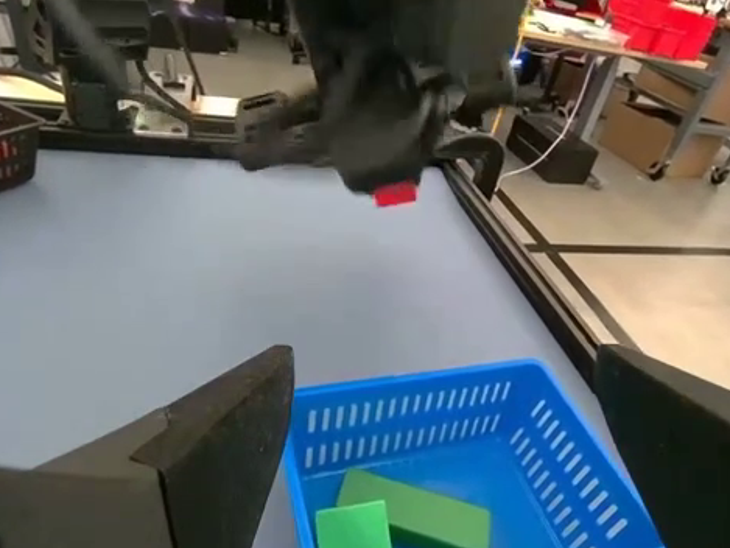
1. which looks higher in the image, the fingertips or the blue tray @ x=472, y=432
the fingertips
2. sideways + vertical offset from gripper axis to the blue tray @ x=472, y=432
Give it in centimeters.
3.3 to the right, then 12.9 down
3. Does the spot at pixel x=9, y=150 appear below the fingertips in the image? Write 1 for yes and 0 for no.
0
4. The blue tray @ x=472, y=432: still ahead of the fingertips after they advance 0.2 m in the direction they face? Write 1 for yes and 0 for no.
0
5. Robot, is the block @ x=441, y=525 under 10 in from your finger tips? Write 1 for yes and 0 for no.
1
